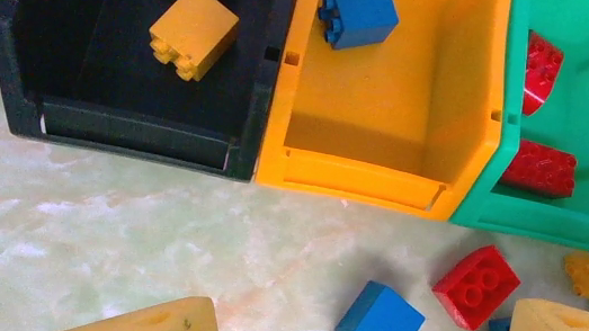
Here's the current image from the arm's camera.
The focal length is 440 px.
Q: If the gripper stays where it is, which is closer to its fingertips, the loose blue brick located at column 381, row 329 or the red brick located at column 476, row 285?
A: The loose blue brick.
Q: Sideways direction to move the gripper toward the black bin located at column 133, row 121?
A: Left.
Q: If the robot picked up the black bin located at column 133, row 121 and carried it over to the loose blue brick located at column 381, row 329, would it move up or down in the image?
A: Down.
